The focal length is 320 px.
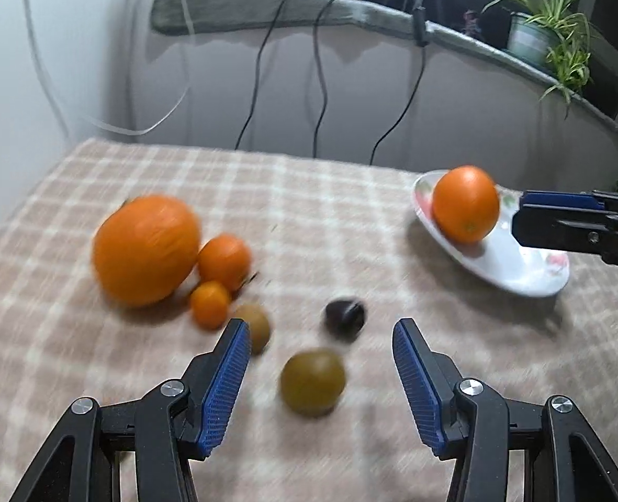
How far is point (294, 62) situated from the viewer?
43.5cm

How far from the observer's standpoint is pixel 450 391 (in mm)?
74

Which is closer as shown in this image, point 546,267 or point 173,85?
point 546,267

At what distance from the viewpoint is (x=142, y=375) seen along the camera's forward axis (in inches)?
5.86

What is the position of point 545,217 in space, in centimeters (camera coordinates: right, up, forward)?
(10.0, 1.4, 10.9)

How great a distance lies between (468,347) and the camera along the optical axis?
197 millimetres

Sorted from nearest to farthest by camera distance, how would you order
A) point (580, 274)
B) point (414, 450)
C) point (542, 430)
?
1. point (542, 430)
2. point (414, 450)
3. point (580, 274)

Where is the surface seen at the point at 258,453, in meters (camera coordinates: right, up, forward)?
(-0.025, -0.097, 0.132)

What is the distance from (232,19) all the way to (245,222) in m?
0.34

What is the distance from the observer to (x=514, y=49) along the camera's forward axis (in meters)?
0.48

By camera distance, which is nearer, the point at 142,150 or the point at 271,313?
the point at 271,313

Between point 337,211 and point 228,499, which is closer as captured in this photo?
point 228,499

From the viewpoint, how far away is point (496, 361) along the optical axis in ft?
0.62

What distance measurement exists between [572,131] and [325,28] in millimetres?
586

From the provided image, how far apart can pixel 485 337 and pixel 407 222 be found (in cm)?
13.5

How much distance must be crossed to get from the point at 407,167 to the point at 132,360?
0.56 meters

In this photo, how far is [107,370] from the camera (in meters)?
0.14

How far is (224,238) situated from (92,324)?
0.10 m

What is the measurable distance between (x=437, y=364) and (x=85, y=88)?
18.48 inches

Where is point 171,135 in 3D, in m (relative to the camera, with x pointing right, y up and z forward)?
(-0.241, 0.199, 0.498)

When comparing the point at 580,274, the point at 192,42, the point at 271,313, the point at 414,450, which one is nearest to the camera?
the point at 414,450

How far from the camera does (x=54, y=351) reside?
0.14 meters

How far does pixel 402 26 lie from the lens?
15.38 inches
